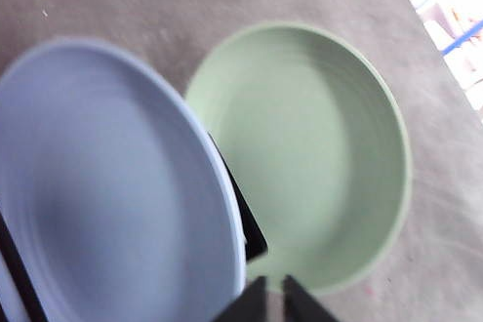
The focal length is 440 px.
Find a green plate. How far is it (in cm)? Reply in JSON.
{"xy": [302, 121], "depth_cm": 34.6}
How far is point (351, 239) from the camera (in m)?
0.325
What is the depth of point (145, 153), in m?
0.246
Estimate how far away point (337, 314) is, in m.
0.441
